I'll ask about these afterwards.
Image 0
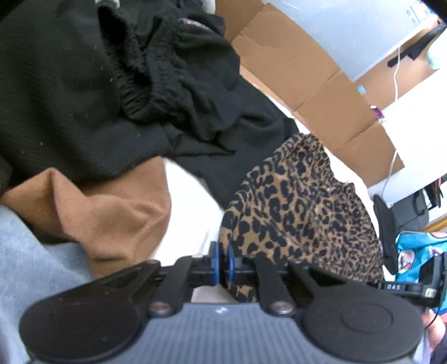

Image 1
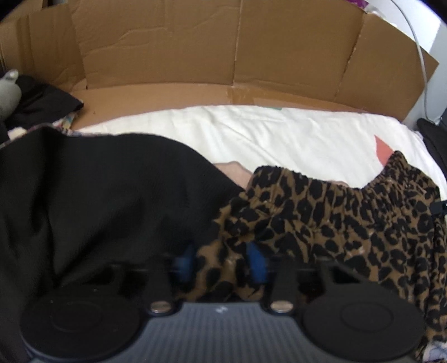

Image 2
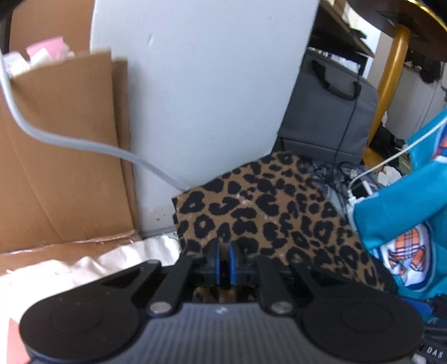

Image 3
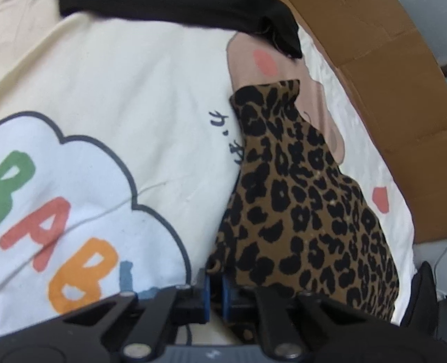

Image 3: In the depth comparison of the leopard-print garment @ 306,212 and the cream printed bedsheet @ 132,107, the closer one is the cream printed bedsheet.
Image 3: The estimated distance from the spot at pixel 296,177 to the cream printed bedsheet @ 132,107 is fourteen centimetres.
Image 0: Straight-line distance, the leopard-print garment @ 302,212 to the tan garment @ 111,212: twenty-five centimetres.
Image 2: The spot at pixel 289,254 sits sixteen centimetres from the camera.
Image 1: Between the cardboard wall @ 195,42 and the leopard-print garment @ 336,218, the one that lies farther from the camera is the cardboard wall.
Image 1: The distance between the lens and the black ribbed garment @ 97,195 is sixteen centimetres.
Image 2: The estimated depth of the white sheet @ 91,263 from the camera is eighteen centimetres.
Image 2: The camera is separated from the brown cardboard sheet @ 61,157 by fifteen centimetres.
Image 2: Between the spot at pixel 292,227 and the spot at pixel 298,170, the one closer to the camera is the spot at pixel 292,227.
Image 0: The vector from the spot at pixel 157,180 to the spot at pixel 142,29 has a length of eighteen centimetres.
